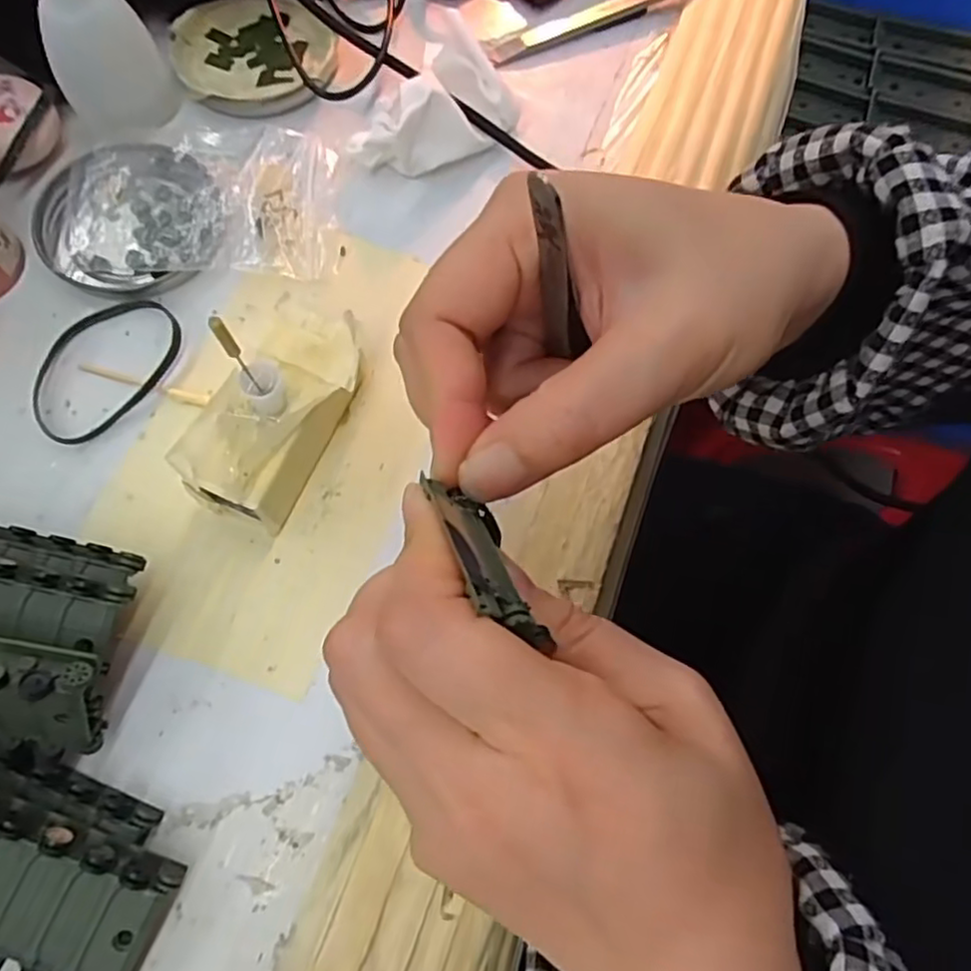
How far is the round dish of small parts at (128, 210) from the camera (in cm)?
30.6
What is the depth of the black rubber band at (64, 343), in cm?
28.7
